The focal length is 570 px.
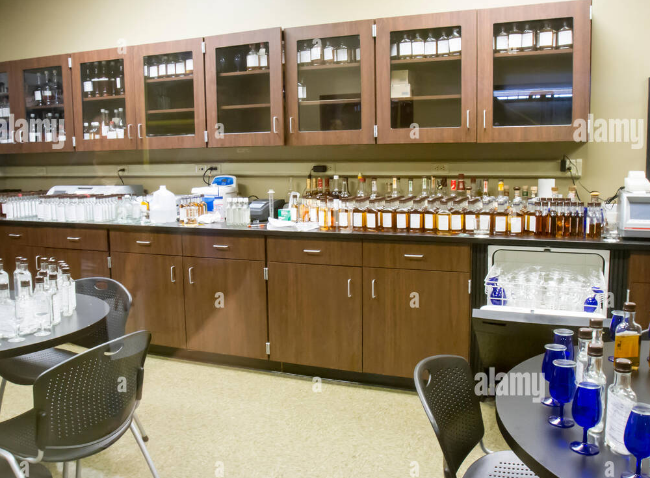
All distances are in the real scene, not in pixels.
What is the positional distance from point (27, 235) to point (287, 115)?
2241mm

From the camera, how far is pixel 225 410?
305 cm

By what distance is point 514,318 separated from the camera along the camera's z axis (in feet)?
7.91

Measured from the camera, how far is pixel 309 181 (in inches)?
155

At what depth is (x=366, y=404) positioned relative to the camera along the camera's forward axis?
123 inches

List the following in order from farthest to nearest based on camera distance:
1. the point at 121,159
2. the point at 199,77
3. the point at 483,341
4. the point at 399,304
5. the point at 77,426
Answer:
the point at 121,159 → the point at 199,77 → the point at 399,304 → the point at 483,341 → the point at 77,426

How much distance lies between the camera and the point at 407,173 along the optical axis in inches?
150

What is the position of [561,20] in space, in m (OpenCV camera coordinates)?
(1.29, -1.19, 3.14)

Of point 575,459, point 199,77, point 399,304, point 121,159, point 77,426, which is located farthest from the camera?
point 121,159

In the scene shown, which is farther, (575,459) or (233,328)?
(233,328)

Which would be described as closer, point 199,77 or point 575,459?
point 575,459

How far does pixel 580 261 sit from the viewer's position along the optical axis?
3.03m

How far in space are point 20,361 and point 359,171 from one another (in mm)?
2353

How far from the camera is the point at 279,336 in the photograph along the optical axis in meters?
3.51

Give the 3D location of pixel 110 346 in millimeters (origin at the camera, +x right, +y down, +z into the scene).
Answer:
(-715, 357, 1881)

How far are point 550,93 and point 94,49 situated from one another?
140 inches

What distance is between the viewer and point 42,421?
1731mm

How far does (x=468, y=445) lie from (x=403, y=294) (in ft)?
5.21

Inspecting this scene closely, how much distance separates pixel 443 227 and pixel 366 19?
1.39 meters

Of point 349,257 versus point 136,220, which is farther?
point 136,220

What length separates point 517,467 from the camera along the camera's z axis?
5.47ft

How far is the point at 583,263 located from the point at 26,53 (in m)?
4.83

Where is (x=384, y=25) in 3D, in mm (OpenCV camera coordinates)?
(356, -1280, 3432)
